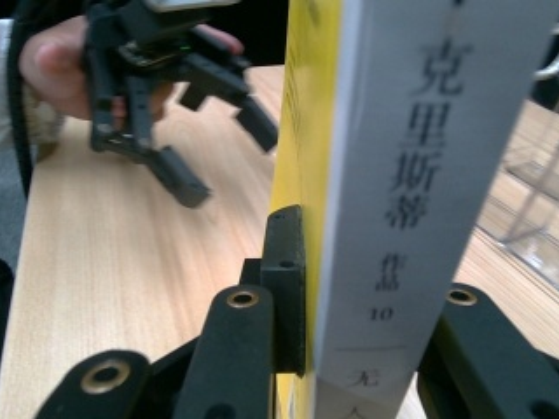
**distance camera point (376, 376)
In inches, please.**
Close to 2.7 inches.

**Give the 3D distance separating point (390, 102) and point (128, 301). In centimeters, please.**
About 22.1 centimeters apart.

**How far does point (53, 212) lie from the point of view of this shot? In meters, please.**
I'd say 0.286 meters.

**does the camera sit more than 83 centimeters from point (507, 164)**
No

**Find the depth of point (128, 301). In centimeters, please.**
Approximately 22.6 centimeters.

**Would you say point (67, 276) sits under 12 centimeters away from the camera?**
No

